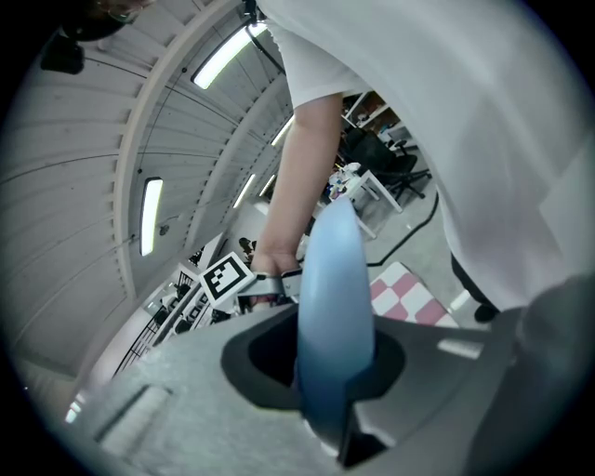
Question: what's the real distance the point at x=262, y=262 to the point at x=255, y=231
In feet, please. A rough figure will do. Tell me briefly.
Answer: Straight-line distance, the point at x=262, y=262 to the point at x=255, y=231: 17ft.

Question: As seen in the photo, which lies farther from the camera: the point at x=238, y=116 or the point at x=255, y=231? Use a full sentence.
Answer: In terms of distance to the camera, between the point at x=238, y=116 and the point at x=255, y=231 the larger belongs to the point at x=255, y=231.

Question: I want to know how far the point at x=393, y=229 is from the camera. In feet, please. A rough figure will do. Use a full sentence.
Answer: The camera is separated from the point at x=393, y=229 by 5ft.

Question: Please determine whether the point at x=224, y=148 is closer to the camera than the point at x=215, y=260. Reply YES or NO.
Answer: YES

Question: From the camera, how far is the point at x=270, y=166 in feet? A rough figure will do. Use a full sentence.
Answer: The point at x=270, y=166 appears at a camera distance of 17ft.

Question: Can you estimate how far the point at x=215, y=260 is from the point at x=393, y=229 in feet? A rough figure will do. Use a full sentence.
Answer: The 3D distance between the point at x=393, y=229 and the point at x=215, y=260 comes to 19ft.

